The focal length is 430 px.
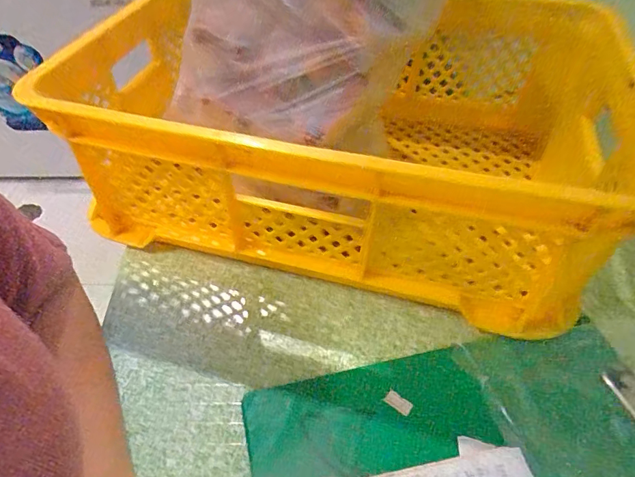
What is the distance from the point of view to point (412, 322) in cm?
41.1

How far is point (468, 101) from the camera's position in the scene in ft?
2.218

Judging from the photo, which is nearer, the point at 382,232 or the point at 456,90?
the point at 382,232

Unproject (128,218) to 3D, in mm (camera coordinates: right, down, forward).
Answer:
(-205, -21, 451)

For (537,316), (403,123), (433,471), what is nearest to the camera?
(433,471)

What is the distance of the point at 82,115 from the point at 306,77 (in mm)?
194

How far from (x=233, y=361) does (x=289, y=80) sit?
0.257 meters

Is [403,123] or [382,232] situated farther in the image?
[403,123]

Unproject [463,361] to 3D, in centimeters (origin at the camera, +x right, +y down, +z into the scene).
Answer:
(12.4, 10.6, 36.8)

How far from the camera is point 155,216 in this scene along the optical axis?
44.2cm

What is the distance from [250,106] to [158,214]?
0.144 meters

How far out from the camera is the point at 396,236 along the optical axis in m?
0.366

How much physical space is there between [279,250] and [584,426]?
0.289m

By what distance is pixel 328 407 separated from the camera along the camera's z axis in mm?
346

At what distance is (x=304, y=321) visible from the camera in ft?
1.337

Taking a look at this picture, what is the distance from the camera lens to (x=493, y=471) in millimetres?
297

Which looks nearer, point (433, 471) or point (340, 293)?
point (433, 471)

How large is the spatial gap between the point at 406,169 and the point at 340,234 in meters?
0.098

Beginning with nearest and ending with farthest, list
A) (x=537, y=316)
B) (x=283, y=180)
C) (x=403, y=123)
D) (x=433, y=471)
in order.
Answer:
(x=433, y=471), (x=283, y=180), (x=537, y=316), (x=403, y=123)

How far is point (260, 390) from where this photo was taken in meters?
0.353

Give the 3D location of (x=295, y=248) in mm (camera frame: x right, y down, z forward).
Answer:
(-23, 11, 414)

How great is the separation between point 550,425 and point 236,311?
28.0 cm

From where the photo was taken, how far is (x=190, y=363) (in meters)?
0.371
